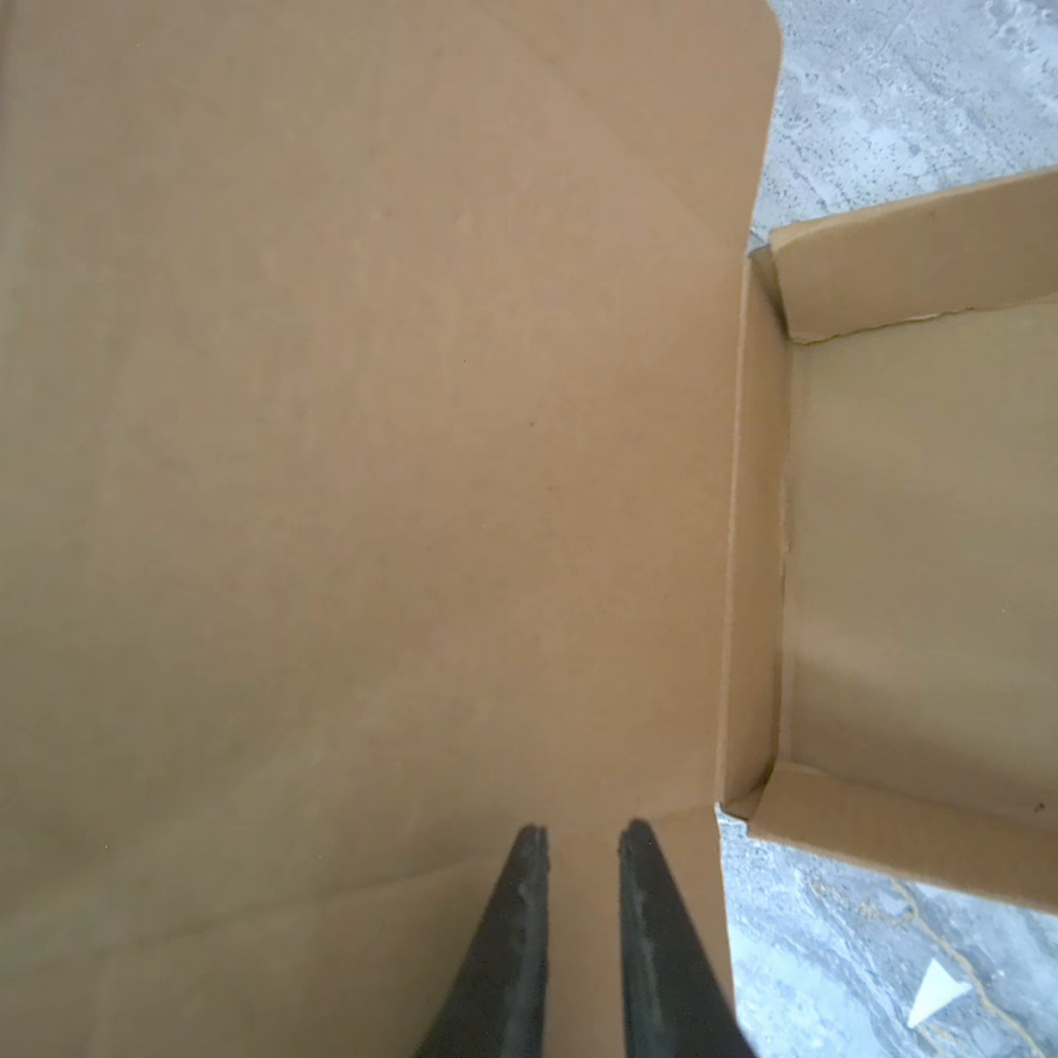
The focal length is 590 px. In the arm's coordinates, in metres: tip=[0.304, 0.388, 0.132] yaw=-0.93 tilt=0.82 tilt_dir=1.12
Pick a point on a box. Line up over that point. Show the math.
Box: pixel (319, 413)
Where the gripper would land: (717, 784)
Error right in the picture ≈ -0.020 m
Error up in the picture ≈ 0.059 m
Picture right, in the arm's axes = (cos(yaw), sin(yaw)) = (cos(-0.93), sin(-0.93)) = (0.598, -0.802)
Picture up, in the arm's axes = (-sin(yaw), cos(yaw)) = (0.802, 0.598)
Move = error right * picture right + error up * picture up = -0.020 * (0.598, -0.802) + 0.059 * (0.802, 0.598) = (0.035, 0.051) m
New position = tip + move = (0.304, 0.388) + (0.035, 0.051) = (0.339, 0.439) m
Length of the move = sqrt(0.035^2 + 0.051^2) = 0.062 m
Lined up before the move (within 0.02 m)? 0.062 >= 0.02, so no
